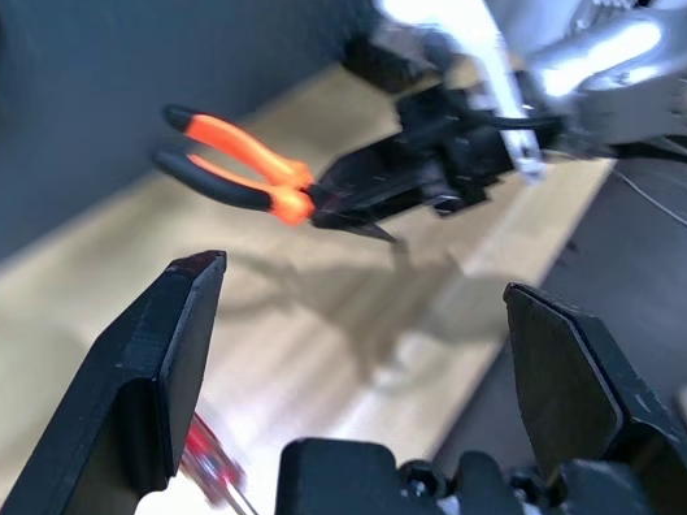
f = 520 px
The point at (447, 258) appears at a camera distance of four hundred six millimetres.
The range from the camera to the point at (59, 513) is fifty-nine millimetres.
The camera sees the point at (181, 42) at a depth of three hundred fifty-eight millimetres.
The point at (91, 73) lies at roughly three hundred eleven millimetres from the camera.
From where the picture was taken, the point at (144, 272) is about three hundred sixty-five millimetres away.
The distance from the camera to the point at (617, 288) is one thousand two hundred ninety-six millimetres.
